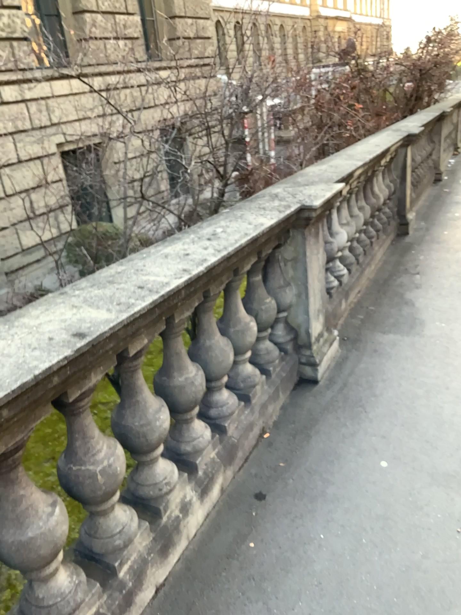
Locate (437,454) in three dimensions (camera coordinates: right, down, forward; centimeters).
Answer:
(93, 69, 231)

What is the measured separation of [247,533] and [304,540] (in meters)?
0.22

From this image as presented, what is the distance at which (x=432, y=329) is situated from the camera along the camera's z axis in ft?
11.1

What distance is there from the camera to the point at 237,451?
229 centimetres

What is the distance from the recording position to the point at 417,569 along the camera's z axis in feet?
5.82

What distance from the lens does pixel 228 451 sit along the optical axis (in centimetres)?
223

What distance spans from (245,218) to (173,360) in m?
0.73

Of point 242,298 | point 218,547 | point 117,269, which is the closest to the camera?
point 117,269

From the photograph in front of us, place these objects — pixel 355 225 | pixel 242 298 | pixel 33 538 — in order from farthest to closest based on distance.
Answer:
pixel 355 225 > pixel 242 298 > pixel 33 538

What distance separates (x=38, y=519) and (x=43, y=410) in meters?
0.33

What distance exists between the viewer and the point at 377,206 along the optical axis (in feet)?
15.7

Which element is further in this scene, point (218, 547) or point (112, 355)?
point (218, 547)

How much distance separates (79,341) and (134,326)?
0.23m

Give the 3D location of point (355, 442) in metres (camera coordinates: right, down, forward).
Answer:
(0.59, 0.66, 2.42)

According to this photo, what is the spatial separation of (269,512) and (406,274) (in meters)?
2.93

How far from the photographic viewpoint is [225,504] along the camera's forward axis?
2.12m

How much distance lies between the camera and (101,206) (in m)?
2.95

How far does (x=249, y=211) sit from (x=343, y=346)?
4.43ft

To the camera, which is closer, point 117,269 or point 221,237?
point 117,269

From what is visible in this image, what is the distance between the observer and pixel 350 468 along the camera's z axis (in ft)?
7.40

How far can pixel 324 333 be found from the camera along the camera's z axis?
3.03 meters

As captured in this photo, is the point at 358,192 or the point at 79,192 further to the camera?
the point at 358,192

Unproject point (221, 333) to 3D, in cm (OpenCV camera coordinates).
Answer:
(-4, 15, 231)
